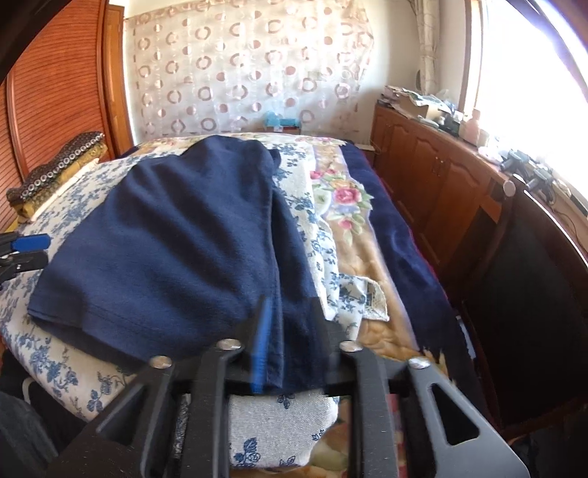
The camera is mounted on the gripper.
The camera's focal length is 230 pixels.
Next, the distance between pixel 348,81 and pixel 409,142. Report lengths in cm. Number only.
84.2

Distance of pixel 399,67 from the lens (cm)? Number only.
145.6

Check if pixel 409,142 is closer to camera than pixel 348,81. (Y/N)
Y

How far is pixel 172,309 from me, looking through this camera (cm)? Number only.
12.5

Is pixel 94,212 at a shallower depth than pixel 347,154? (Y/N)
Y

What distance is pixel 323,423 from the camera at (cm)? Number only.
9.8

